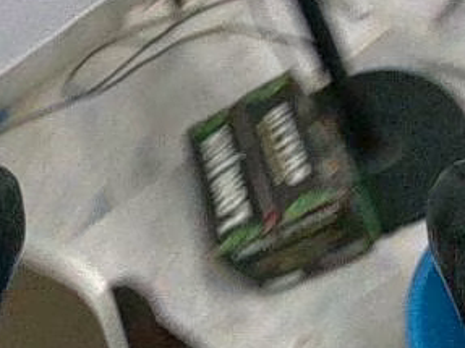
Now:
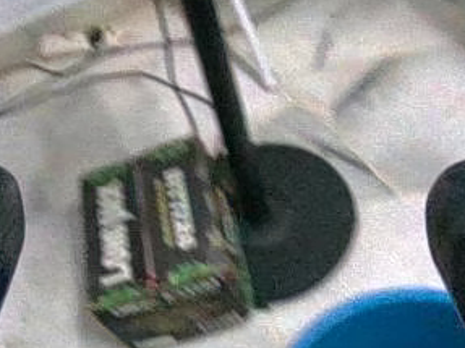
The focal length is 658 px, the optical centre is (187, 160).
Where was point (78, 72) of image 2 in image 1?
[167, 37]
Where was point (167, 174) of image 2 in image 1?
[269, 115]
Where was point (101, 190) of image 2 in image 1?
[207, 141]
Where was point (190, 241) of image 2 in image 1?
[301, 177]
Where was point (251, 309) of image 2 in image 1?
[376, 235]
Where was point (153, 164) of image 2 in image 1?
[255, 107]
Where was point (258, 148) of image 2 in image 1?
[357, 76]
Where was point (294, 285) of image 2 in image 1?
[416, 206]
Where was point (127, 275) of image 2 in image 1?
[245, 217]
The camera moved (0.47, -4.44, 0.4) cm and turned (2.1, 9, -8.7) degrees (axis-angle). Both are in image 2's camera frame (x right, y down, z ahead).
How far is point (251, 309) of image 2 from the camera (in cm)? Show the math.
In image 1: (376, 235)
Lens distortion: small
Corrected for the turn = (376, 235) rotated by (-2.1, -9, 8.7) degrees = (254, 276)
Disparity in y = 276 - 309 = -33 px
Pixels from centre = 276 - 160 = 116 px
Depth = (focal length * move down - pixels from centre * move ahead) / disparity = (658 * (-4.44) - 116 * 0.4) / (-33) = (-2921.52 - 46.4) / (-33) = -2967.92 / (-33) = 89.9 cm
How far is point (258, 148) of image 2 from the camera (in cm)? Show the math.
In image 1: (357, 76)
Lens distortion: small
Corrected for the turn = (357, 76) rotated by (-2.1, -9, 8.7) degrees = (259, 121)
Disparity in y = 121 - 148 = -27 px
Pixels from centre = 121 - 160 = -39 px
Depth = (focal length * move down - pixels from centre * move ahead) / disparity = (658 * (-4.44) - (-39) * 0.4) / (-27) = (-2921.52 - (-15.6)) / (-27) = -2905.92 / (-27) = 107.6 cm
